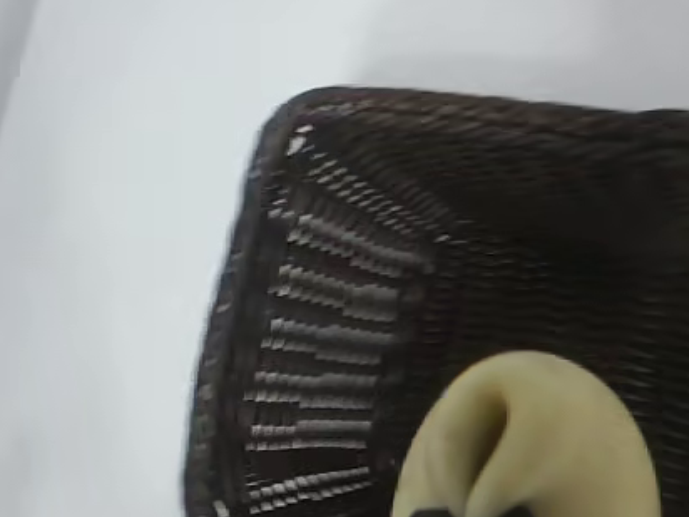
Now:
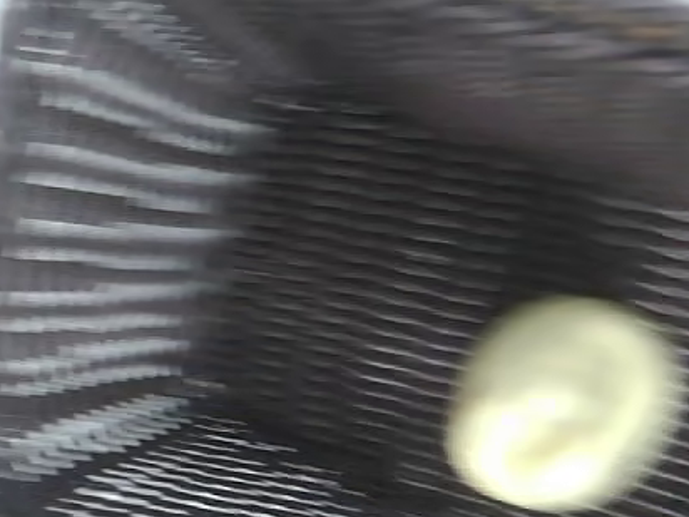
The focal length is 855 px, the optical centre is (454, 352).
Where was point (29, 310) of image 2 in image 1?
[268, 386]
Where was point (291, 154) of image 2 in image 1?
[454, 274]
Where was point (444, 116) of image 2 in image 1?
[555, 227]
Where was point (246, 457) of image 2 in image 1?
hidden
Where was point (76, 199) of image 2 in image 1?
[299, 308]
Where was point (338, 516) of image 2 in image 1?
out of view
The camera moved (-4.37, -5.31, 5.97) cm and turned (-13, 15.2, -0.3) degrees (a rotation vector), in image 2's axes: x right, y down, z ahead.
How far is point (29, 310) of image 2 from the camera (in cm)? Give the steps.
Same point in image 1: (268, 386)
Lens distortion: small
Corrected for the turn = (268, 386) rotated by (13, -15.2, 0.3) degrees = (3, 181)
Parallax in y = 181 - 310 = -129 px
Pixels from centre = 181 - 352 = -171 px
Depth = (focal length × move down - pixels from centre × move ahead) / parallax = (855 × (-5.31) - (-171) × 5.97) / (-129) = (-4540.05 - (-1020.87)) / (-129) = -3519.18 / (-129) = 27.3 cm
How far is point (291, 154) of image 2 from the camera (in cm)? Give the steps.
Same point in image 1: (454, 274)
Lens distortion: small
Corrected for the turn = (454, 274) rotated by (13, -15.2, 0.3) degrees = (216, 62)
Parallax in y = 62 - 154 = -92 px
Pixels from centre = 62 - 352 = -290 px
Depth = (focal length × move down - pixels from centre × move ahead) / parallax = (855 × (-5.31) - (-290) × 5.97) / (-92) = (-4540.05 - (-1731.3)) / (-92) = -2808.75 / (-92) = 30.5 cm
